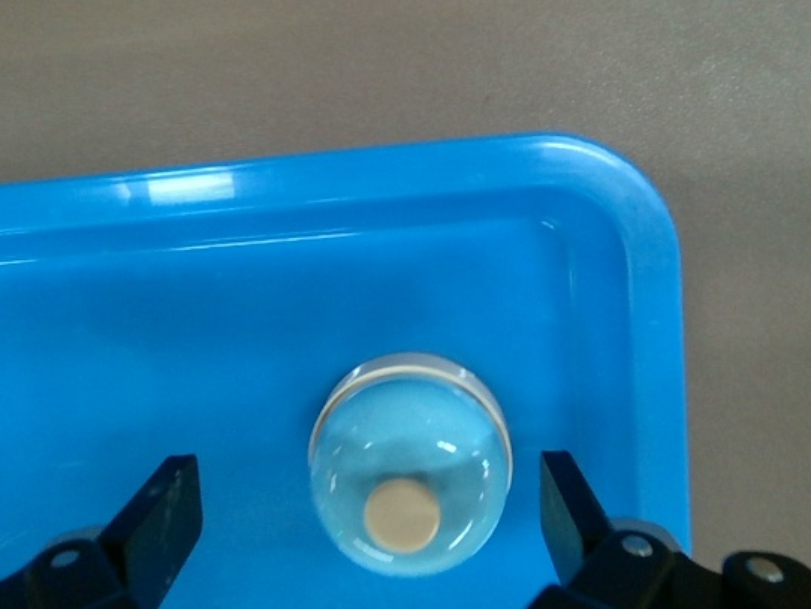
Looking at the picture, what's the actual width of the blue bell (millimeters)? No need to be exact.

~60mm

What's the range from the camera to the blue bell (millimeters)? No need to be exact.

~155mm

